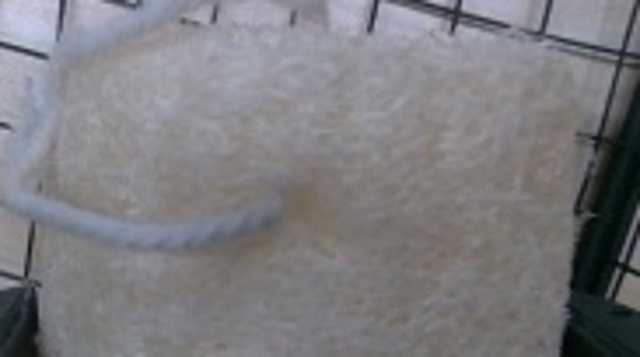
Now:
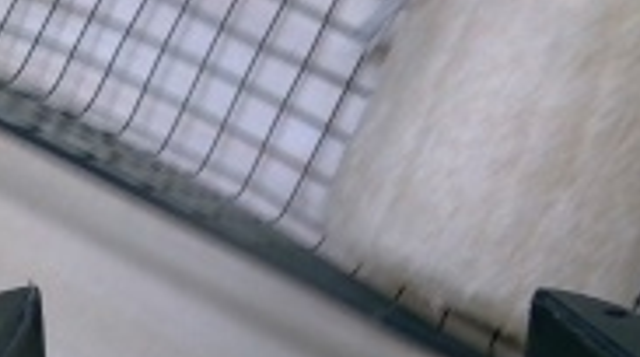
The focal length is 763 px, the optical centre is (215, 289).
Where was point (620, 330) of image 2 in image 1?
on the gripper
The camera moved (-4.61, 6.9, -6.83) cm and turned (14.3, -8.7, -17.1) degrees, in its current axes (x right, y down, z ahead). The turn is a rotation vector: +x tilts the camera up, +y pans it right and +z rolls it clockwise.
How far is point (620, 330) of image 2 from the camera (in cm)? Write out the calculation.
In image 1: it moves with the camera, so can't triangulate
Depth ≈ 8.5 cm
